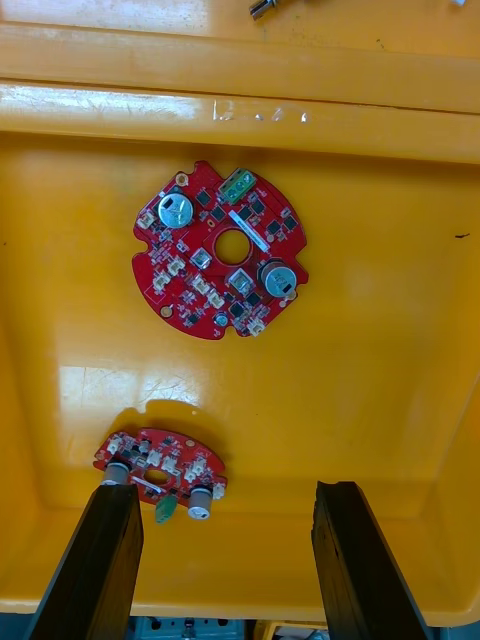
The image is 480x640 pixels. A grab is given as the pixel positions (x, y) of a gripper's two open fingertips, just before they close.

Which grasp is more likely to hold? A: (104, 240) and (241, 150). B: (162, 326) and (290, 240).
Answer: B

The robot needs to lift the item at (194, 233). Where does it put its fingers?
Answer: [[180, 341], [309, 268]]

